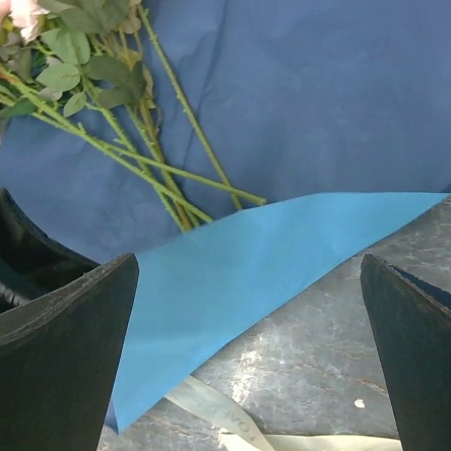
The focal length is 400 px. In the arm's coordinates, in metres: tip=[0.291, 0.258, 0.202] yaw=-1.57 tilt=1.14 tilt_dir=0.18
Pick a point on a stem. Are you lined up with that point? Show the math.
Stem: pixel (140, 9)
Where the gripper would land if it went straight down: (333, 285)
Gap right in the picture ≈ -0.189 m
Gap up in the picture ≈ 0.298 m
Picture right, in the arm's axes = (cos(yaw), sin(yaw)) = (cos(-1.57), sin(-1.57)) = (0.001, -1.000)
Picture up, in the arm's axes = (-sin(yaw), cos(yaw)) = (1.000, 0.001)
Move = gap right * picture right + gap up * picture up = -0.189 * (0.001, -1.000) + 0.298 * (1.000, 0.001) = (0.298, 0.189) m
New position = tip + move = (0.291, 0.258) + (0.298, 0.189) = (0.589, 0.447) m
Distance to move = sqrt(0.298^2 + 0.189^2) = 0.353 m
Lined up (within 0.02 m)? 0.353 >= 0.02, so no
